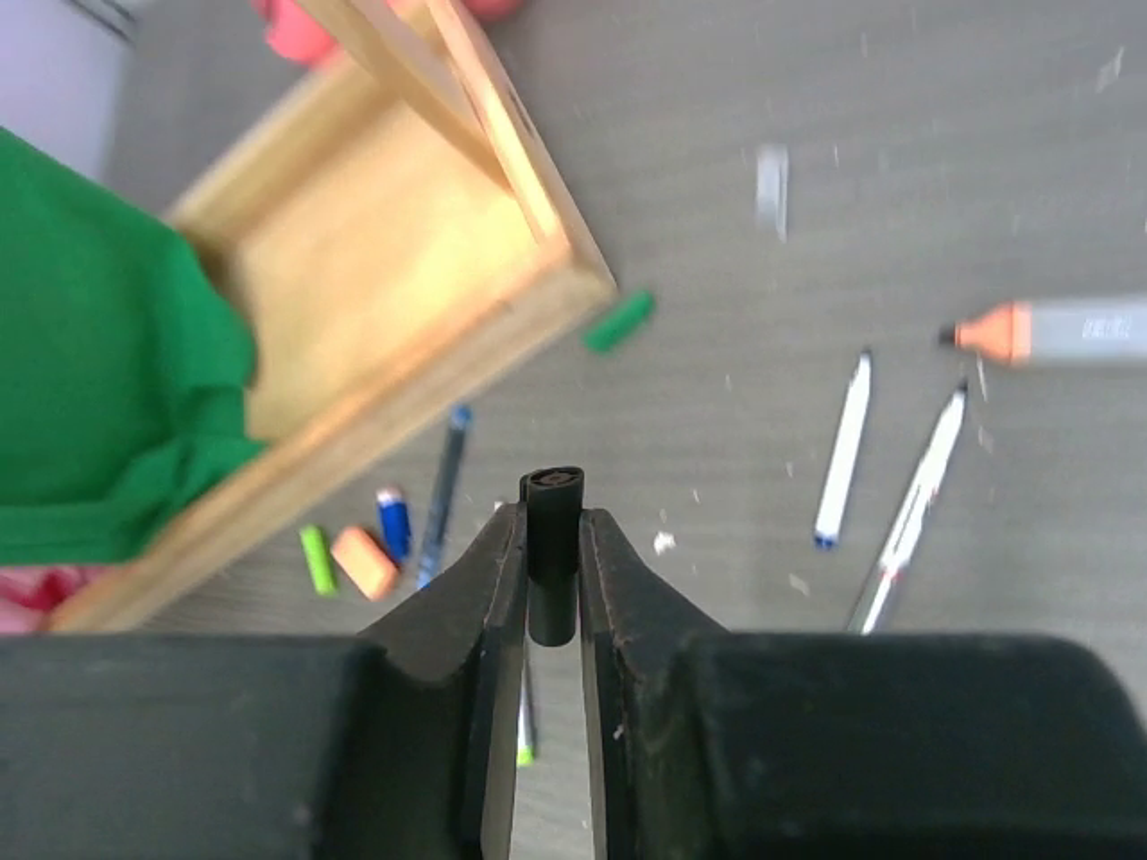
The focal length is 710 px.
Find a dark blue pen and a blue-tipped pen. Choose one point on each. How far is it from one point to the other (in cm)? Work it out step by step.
Dark blue pen: at (443, 493), depth ≈ 39.6 cm
Blue-tipped pen: at (843, 448), depth ≈ 29.9 cm
Difference in the image plane ≈ 18.8 cm
Depth difference = 39.6 - 29.9 = 9.7 cm
Distance = √(difference in the image plane² + depth difference²) = √(18.8² + 9.7²) = 21.2 cm
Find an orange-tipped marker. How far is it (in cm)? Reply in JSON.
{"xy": [1058, 332], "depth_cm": 26.5}
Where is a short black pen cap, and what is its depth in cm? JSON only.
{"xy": [552, 520], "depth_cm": 13.6}
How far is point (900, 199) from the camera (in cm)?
31.4
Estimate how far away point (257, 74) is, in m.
0.574
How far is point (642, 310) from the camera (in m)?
0.359
